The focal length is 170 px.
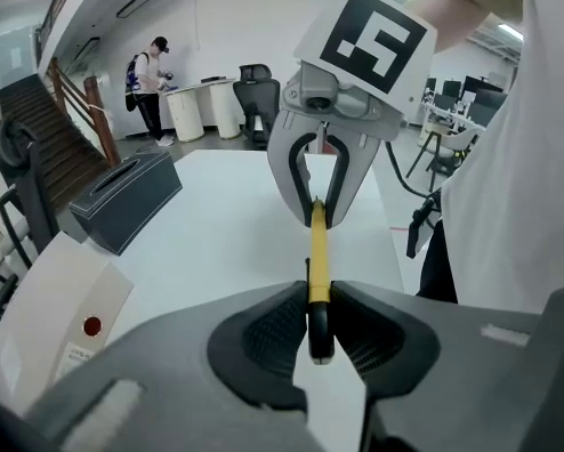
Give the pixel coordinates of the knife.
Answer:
(319, 253)

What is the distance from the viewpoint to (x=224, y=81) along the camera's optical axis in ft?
5.294

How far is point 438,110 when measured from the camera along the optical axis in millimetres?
1616

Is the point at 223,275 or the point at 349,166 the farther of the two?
the point at 223,275

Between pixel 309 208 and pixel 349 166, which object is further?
pixel 309 208

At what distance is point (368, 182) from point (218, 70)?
2.795 meters

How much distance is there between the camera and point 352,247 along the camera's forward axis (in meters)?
0.233

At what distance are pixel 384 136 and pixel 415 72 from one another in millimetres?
58

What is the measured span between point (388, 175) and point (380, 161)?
1.066ft

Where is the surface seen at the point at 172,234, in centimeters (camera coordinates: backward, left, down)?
(-28.7, 19.0, 1.9)

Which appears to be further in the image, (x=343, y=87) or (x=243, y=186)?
(x=243, y=186)

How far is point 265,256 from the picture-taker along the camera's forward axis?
0.245 m

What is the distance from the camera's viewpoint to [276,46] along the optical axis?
1.439 m

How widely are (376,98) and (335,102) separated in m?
0.035

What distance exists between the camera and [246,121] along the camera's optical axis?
67.23 inches

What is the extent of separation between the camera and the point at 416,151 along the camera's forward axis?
1959 millimetres

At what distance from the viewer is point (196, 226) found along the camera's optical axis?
0.971 ft

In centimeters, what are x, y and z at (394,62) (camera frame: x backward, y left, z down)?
(-6.2, -6.7, -10.1)
